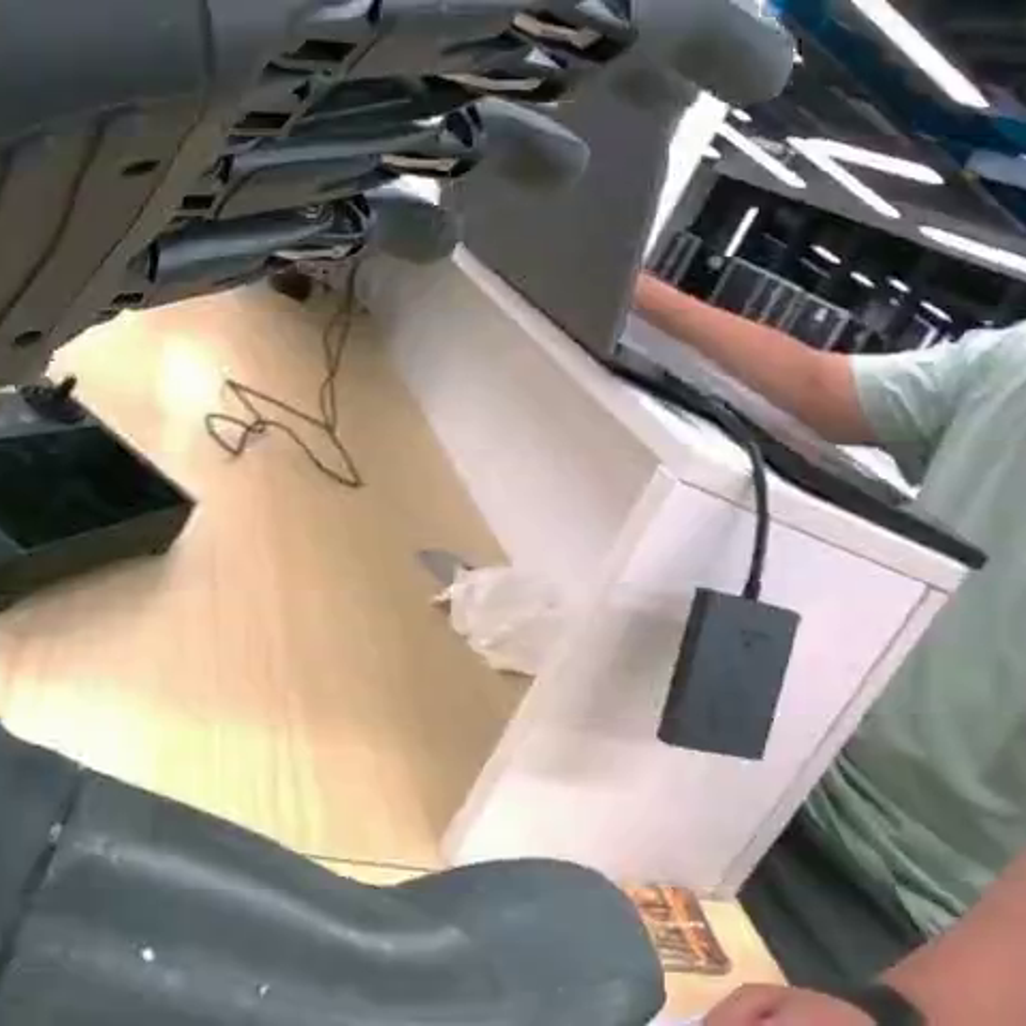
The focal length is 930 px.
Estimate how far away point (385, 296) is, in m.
1.471
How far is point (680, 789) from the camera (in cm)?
48.9
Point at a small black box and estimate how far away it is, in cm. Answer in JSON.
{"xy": [738, 631], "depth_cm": 39.0}
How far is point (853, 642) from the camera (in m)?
0.480
